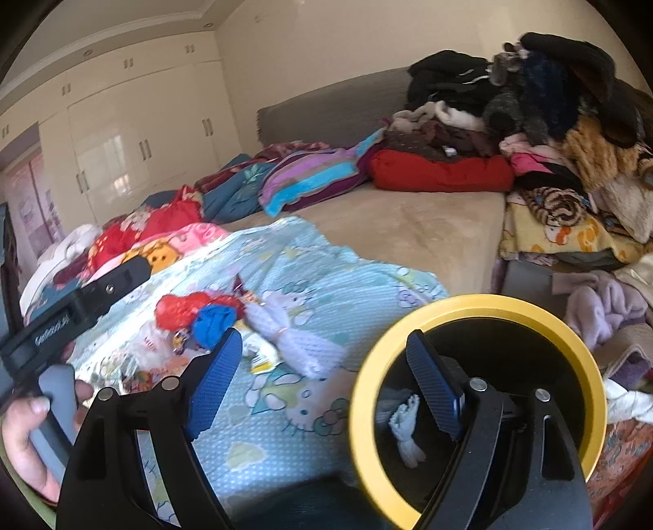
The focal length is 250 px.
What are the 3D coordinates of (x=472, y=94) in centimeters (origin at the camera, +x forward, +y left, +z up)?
(62.2, -53.7, 62.8)

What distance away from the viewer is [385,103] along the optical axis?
4.163 feet

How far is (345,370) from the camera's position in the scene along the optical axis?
265 millimetres

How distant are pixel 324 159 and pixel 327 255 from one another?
1.782 feet

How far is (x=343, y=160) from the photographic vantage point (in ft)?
2.914

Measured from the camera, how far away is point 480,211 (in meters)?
0.582

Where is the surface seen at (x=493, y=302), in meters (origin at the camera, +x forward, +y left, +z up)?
(0.247, -0.201, -0.041)

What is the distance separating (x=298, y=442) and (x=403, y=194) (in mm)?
758

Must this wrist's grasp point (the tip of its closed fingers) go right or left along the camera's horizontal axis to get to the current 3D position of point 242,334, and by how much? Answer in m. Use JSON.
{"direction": "left", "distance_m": 0.101}

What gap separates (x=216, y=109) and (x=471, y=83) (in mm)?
2887

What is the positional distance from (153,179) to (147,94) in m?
1.051

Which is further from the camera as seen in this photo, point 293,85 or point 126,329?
point 293,85

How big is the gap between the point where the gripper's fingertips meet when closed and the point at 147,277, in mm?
122

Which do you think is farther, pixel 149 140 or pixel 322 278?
pixel 149 140

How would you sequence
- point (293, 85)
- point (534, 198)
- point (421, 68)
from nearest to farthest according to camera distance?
point (534, 198) → point (421, 68) → point (293, 85)

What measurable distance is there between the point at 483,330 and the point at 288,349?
0.233m

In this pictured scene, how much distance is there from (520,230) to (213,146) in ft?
10.152

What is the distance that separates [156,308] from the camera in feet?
1.075

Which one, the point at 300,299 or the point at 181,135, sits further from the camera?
the point at 181,135

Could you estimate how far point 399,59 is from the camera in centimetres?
118.9

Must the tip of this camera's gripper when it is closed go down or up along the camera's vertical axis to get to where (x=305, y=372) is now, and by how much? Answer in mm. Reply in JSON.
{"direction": "down", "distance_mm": 68}

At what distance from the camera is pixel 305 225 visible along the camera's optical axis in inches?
26.66

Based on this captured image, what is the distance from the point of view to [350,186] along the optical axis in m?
0.879

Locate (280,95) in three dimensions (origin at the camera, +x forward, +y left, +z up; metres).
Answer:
(2.006, 0.434, 1.699)

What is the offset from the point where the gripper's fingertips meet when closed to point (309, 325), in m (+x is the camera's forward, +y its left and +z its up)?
(0.205, 0.022, -0.041)

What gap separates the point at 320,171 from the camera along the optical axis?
32.81 inches

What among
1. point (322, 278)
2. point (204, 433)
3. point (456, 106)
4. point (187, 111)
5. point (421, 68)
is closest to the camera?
point (204, 433)
